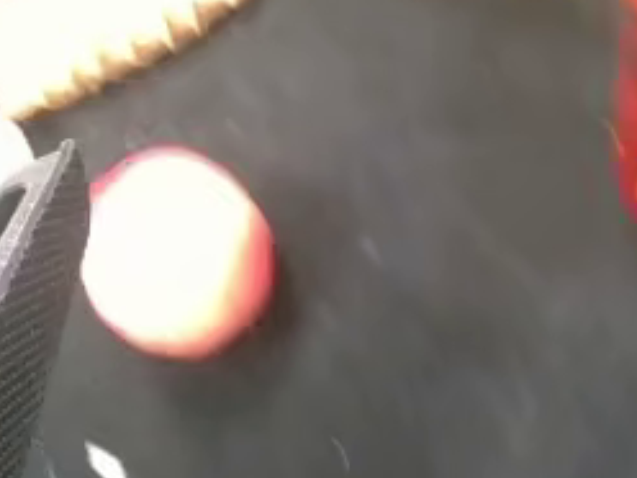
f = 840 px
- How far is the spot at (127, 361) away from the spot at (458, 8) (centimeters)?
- 21.0 cm
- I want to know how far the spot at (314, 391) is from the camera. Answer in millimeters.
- 326 mm
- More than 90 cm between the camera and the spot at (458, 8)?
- no
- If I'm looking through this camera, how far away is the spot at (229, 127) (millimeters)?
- 382 mm
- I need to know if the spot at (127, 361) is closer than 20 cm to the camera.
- no
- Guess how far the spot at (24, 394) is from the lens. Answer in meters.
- 0.106 m
